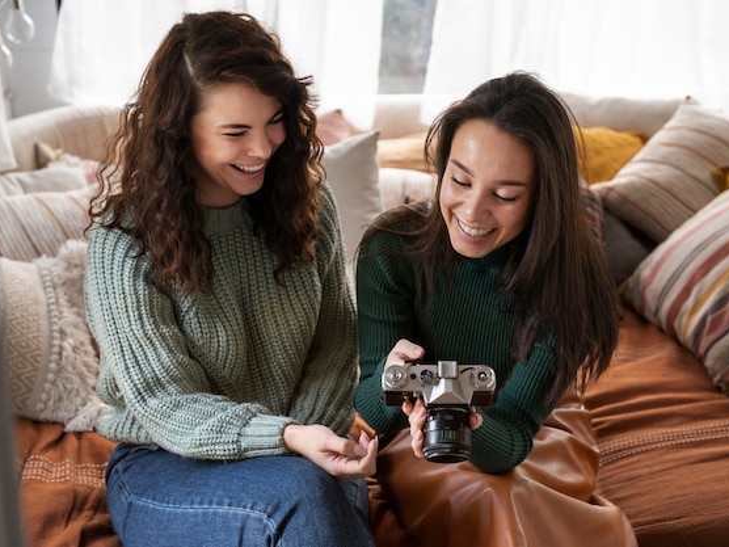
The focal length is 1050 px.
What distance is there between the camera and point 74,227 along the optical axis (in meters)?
2.05

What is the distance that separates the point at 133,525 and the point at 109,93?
1.68 metres

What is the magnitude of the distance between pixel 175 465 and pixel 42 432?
49 centimetres

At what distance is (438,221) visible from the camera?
1484mm

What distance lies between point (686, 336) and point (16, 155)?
5.06ft

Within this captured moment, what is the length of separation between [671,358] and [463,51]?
3.69 feet

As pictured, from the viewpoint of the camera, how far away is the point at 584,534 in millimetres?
1429

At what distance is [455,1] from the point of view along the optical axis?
9.35 ft

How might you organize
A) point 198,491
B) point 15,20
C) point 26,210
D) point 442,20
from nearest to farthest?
point 198,491 < point 26,210 < point 15,20 < point 442,20

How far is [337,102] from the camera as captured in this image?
2816 mm

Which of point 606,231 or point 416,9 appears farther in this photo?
point 416,9

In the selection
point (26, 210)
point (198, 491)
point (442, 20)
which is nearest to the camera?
point (198, 491)

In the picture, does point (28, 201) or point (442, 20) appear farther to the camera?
point (442, 20)

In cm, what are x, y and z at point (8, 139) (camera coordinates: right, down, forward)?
(-77, -29, 228)

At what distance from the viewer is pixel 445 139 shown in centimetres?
147

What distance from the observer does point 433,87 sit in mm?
2888

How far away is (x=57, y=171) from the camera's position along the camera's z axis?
2.32m

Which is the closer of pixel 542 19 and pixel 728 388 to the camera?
pixel 728 388

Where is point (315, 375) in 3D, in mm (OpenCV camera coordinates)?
(-73, 151, 1550)

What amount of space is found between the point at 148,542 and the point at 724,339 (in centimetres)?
123

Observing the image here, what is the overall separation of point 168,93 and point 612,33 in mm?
1946

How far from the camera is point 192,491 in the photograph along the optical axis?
1.32m

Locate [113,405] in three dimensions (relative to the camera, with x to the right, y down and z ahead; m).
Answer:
(-0.35, 0.19, 1.48)
